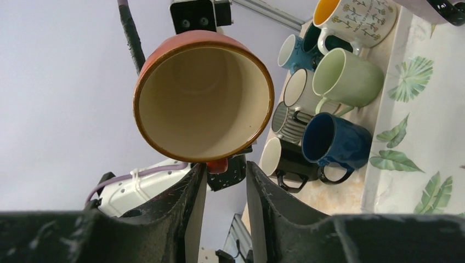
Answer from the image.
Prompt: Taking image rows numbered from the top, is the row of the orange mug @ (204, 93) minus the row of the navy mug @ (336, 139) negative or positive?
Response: negative

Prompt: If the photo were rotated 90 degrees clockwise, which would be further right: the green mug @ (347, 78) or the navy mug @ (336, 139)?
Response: the green mug

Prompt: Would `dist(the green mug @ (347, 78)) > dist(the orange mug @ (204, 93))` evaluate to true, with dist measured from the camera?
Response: yes

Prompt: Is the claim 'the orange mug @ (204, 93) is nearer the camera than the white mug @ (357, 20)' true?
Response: yes

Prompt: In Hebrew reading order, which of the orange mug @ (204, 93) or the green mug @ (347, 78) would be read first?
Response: the green mug

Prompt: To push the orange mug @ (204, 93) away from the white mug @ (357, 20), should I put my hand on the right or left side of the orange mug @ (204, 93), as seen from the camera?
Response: right

